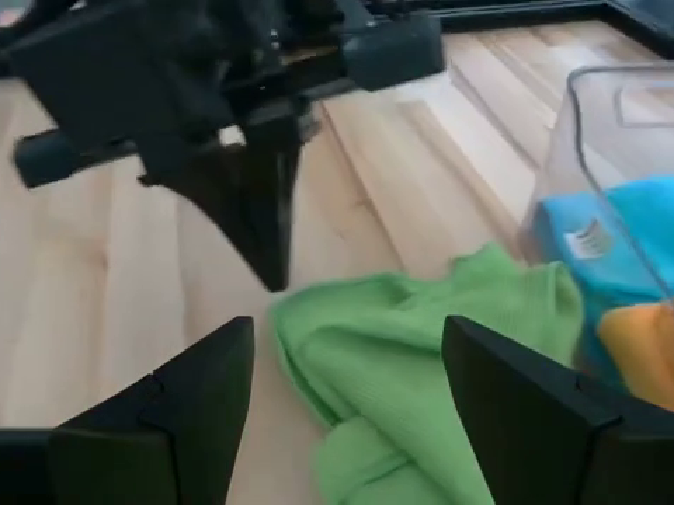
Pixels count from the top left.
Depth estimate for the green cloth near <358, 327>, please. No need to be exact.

0.23 m

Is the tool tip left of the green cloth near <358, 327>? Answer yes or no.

yes

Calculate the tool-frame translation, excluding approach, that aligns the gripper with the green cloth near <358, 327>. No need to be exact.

right 0.01 m; down 0.06 m

